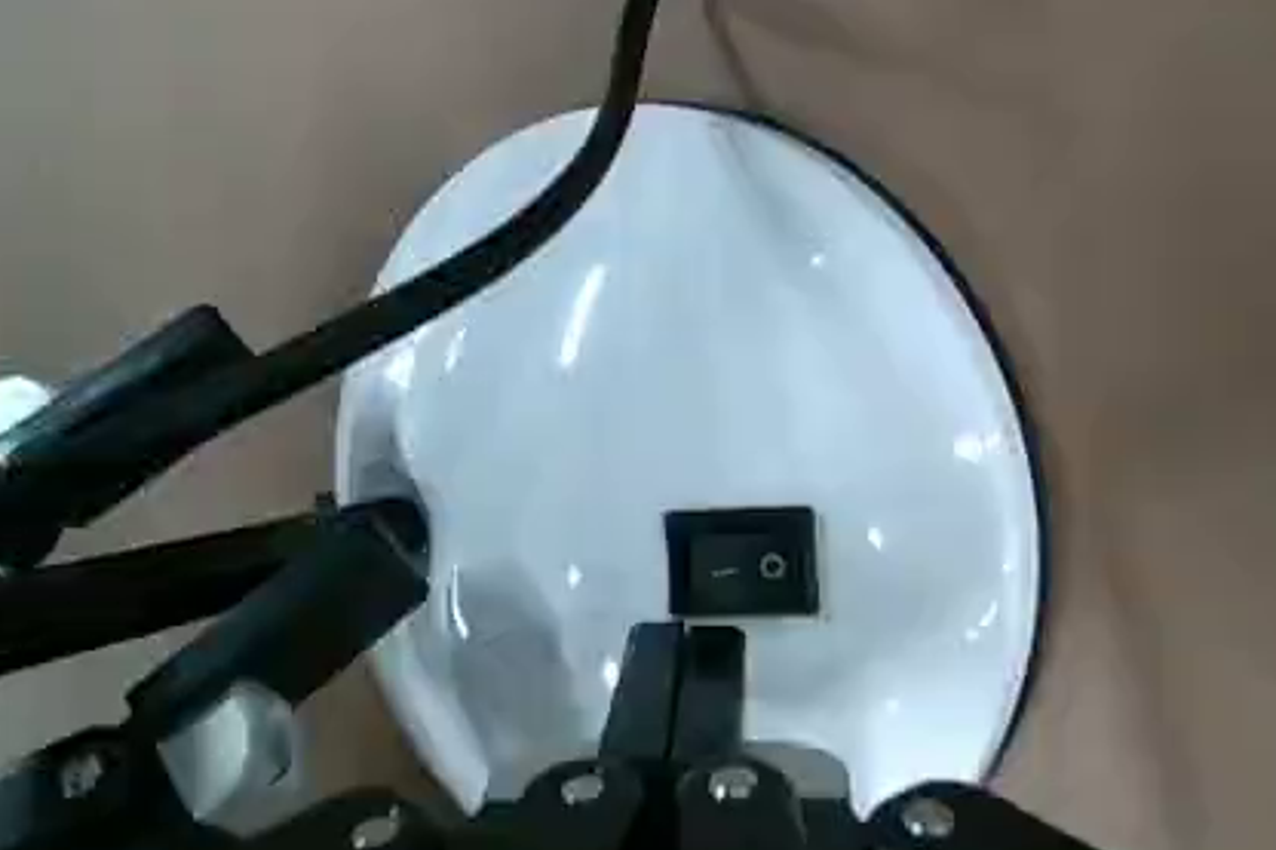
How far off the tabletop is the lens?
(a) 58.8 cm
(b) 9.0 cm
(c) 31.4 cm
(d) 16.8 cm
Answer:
(d) 16.8 cm
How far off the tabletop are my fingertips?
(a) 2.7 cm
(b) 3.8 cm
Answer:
(b) 3.8 cm
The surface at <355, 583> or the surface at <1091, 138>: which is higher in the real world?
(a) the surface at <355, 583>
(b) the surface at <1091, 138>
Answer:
(a) the surface at <355, 583>
